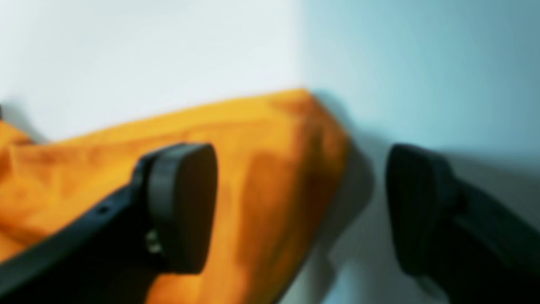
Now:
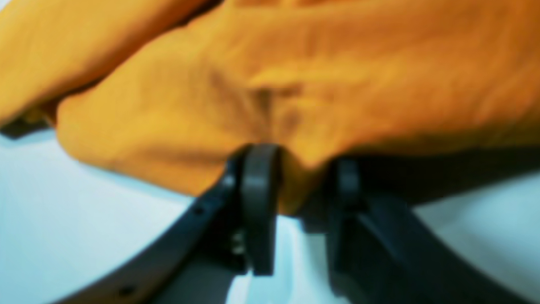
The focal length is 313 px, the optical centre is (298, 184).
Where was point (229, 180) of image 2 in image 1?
on the gripper
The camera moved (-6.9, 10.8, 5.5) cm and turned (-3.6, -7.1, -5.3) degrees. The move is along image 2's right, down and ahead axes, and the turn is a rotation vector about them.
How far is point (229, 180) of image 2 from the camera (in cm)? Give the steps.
Same point in image 1: it moves with the camera, so can't triangulate
Depth: about 9.2 cm
